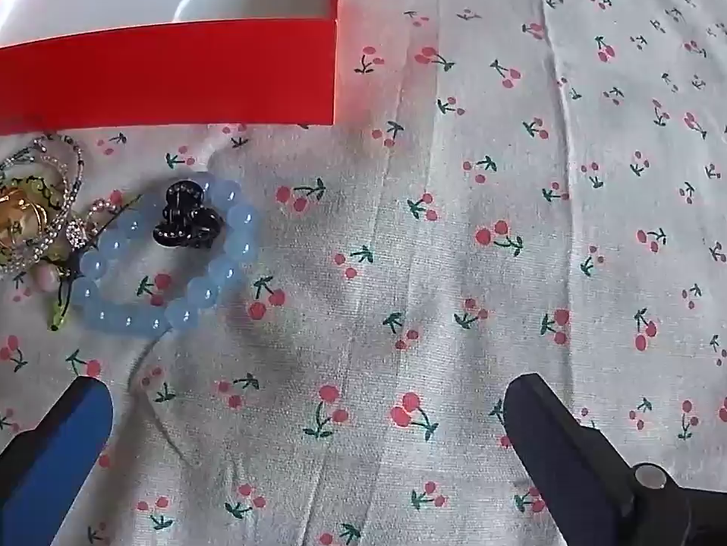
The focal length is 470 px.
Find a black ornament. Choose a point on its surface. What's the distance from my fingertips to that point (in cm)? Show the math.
Where the fingertips would meet: at (317, 373), depth: about 12.9 cm
Black ornament: at (189, 224), depth: about 16.7 cm
Ahead = object depth - fingertip depth = 16.7 - 12.9 = 3.8 cm
Right of the fingertips: about -4.7 cm
Down from the fingertips: about -4.4 cm
Distance = sqrt(ahead^2 + right^2 + down^2) = sqrt(3.8^2 + (-4.7)^2 + (-4.4)^2) = 7.5 cm
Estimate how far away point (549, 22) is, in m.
0.207
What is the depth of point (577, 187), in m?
0.176
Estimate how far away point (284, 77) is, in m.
0.163
